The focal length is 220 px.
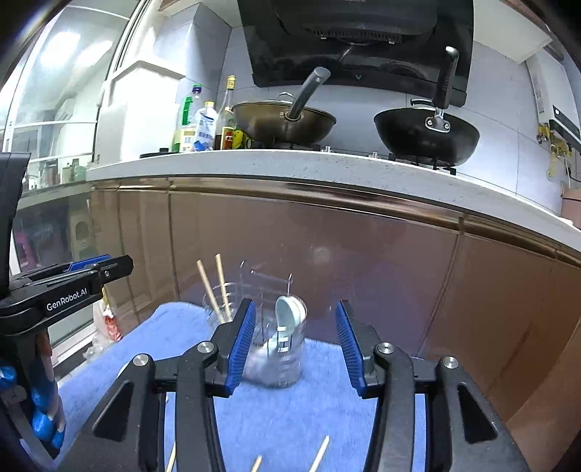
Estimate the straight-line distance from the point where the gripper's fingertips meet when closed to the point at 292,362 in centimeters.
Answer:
20.0

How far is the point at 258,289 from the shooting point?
419 mm

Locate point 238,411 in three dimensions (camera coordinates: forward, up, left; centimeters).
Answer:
(24.6, -23.0, 8.0)

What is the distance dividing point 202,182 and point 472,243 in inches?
19.39

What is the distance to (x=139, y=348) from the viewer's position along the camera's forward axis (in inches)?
12.35

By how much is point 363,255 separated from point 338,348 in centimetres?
18.8

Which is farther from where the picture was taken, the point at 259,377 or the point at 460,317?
the point at 460,317

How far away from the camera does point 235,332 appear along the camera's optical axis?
0.088 metres

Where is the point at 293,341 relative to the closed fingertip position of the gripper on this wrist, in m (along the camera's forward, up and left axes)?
(0.148, -0.088, 0.004)

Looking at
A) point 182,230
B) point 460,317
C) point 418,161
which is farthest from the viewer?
point 418,161

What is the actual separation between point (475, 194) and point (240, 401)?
0.464m

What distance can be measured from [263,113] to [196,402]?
614 mm

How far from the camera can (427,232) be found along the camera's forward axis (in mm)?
301

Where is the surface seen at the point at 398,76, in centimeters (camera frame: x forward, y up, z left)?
(59.3, 64.2, -38.6)

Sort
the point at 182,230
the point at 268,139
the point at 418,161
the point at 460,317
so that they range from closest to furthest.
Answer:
the point at 460,317
the point at 182,230
the point at 418,161
the point at 268,139

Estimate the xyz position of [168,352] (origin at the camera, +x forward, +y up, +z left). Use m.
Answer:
(0.325, -0.191, 0.231)

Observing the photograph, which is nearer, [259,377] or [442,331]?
[259,377]

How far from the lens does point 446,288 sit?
0.314m

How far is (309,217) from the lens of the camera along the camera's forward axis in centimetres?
34.9

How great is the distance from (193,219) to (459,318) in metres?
0.554

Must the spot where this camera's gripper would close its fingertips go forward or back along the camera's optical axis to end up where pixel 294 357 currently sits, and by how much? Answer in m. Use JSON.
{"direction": "forward", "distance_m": 0.156}

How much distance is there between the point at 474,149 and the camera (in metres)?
0.404

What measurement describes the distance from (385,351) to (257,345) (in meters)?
0.241

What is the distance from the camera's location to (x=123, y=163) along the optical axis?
441mm

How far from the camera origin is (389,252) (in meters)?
0.328

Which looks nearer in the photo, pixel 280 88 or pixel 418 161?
pixel 418 161

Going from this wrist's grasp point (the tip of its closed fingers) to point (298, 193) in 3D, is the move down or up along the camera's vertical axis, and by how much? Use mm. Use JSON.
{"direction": "up", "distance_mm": 120}
